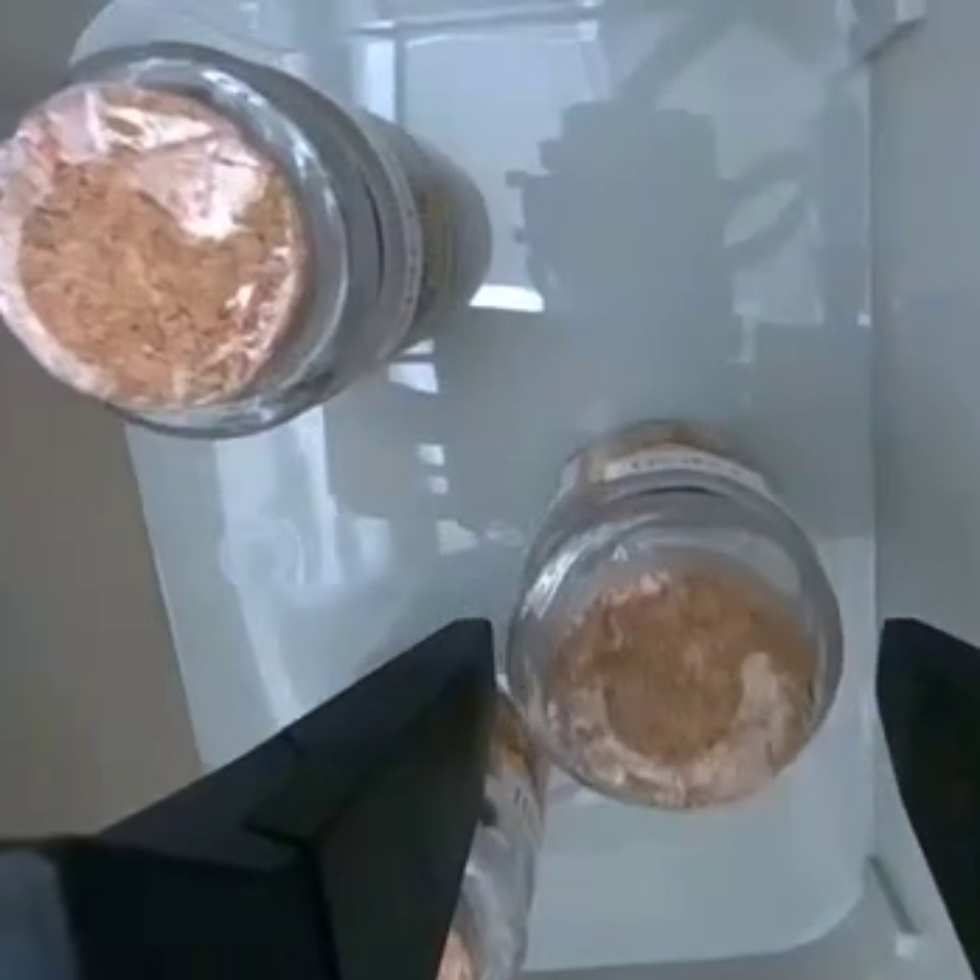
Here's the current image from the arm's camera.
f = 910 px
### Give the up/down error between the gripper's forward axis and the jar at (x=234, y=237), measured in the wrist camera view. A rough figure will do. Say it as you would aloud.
Fifty-one millimetres up

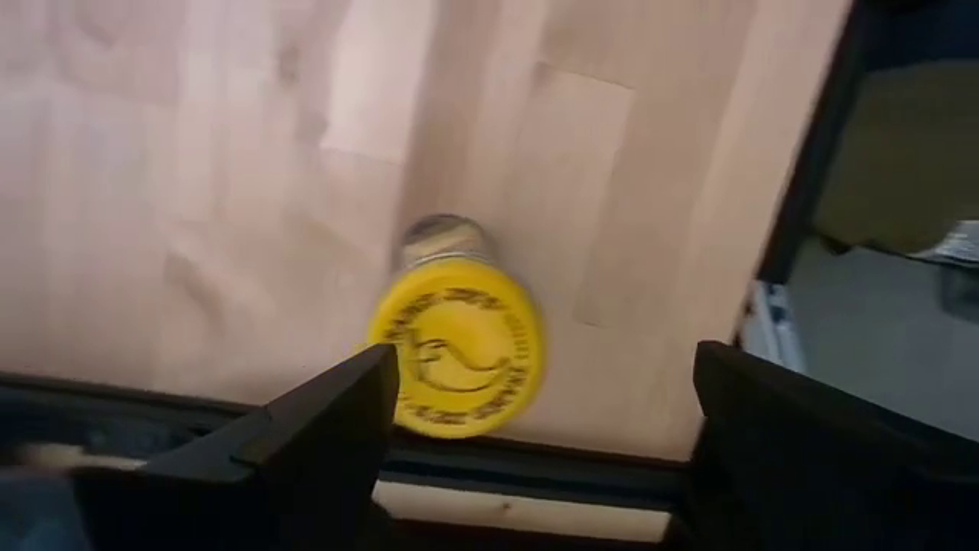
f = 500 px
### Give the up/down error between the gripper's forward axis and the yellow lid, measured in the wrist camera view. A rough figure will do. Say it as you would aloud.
Three millimetres up

